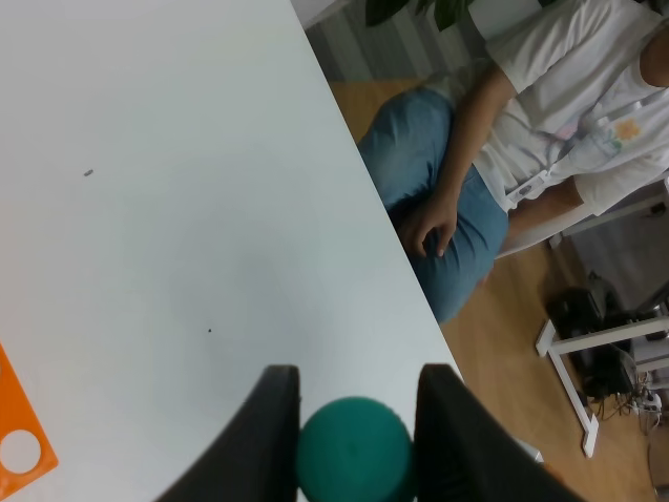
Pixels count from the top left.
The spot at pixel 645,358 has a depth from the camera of 368.6 cm.
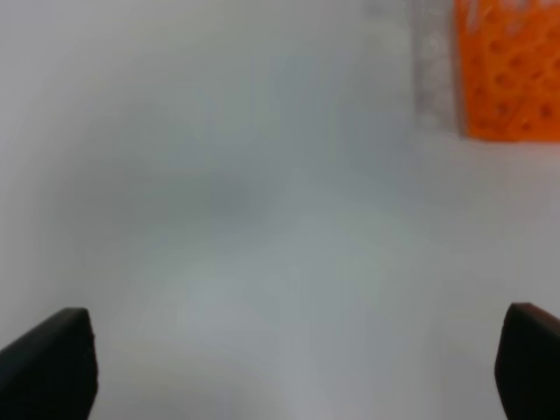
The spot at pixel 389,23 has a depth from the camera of 46.6 cm.
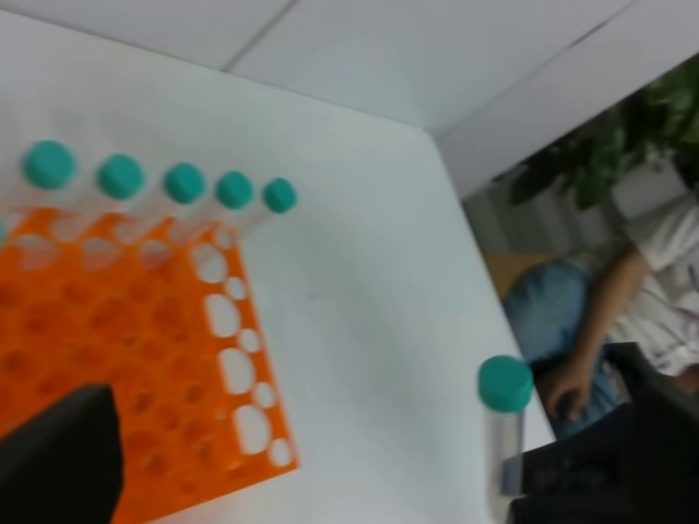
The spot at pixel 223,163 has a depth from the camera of 54.3 cm.
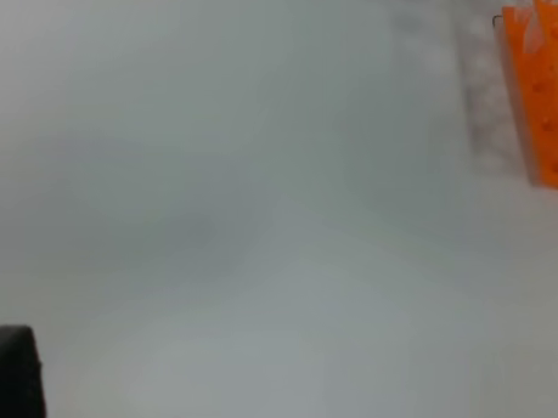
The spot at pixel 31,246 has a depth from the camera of 33.6 cm.
